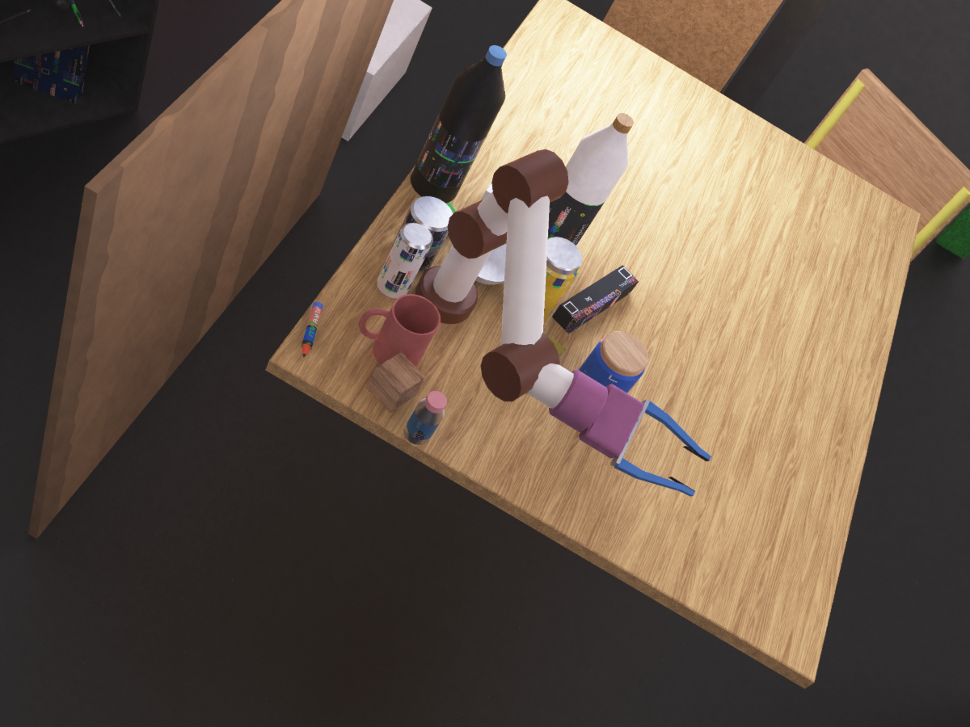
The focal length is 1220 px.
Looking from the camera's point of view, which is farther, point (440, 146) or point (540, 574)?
point (540, 574)

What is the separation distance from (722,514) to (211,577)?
3.789ft

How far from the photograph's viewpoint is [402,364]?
181.8 centimetres

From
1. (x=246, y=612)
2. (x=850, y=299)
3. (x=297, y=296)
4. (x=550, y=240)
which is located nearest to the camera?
(x=550, y=240)

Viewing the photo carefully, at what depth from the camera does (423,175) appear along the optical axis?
2.09 metres

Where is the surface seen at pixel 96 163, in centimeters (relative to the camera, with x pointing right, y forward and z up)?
(-98.7, 308.8, 50.8)

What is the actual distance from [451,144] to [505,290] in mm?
412

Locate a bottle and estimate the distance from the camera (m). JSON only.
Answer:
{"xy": [425, 418], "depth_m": 1.761}

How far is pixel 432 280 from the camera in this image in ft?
6.45

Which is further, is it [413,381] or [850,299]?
[850,299]

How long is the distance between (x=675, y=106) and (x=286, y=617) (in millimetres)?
1353

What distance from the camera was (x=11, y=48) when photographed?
2.82 m

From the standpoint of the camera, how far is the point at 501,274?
2.07m

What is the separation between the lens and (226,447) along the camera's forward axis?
275.4cm

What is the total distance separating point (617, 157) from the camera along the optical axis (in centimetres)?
195.8

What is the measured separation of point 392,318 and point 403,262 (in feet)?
0.39

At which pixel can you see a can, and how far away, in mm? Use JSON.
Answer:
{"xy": [404, 260], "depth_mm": 1882}

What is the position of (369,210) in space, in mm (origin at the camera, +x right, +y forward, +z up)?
(-319, 3339, 421)

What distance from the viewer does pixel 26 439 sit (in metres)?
2.59
